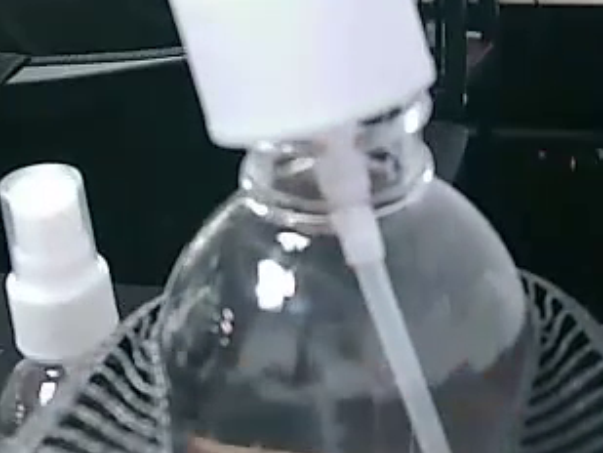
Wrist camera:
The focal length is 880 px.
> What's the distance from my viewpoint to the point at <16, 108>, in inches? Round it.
The camera is 21 inches from the point at <16, 108>.
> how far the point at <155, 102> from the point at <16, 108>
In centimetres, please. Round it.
Somewhere around 8 centimetres.
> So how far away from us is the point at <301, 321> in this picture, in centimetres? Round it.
11 centimetres or so.
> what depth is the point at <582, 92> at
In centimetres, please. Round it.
Roughly 167 centimetres.
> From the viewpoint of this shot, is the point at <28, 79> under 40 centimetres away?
No
